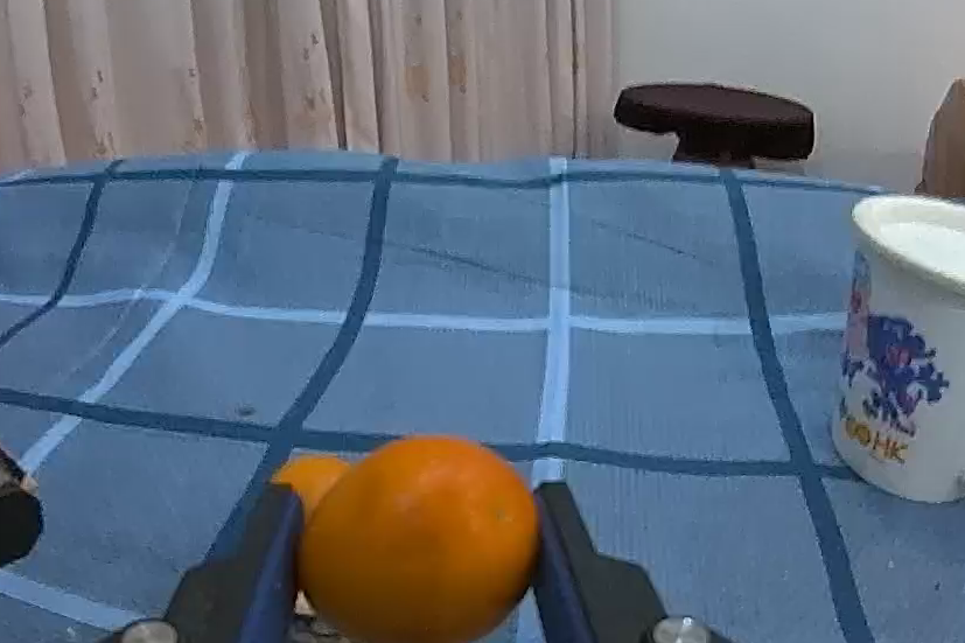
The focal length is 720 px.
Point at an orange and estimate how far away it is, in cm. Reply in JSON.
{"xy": [420, 549], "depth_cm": 9.7}
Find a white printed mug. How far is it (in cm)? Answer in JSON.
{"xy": [958, 296], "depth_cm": 18.2}
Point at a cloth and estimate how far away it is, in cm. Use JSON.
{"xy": [200, 317], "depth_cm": 37.9}
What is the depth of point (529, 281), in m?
0.379
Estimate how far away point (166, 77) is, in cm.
126.2
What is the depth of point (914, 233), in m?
0.216
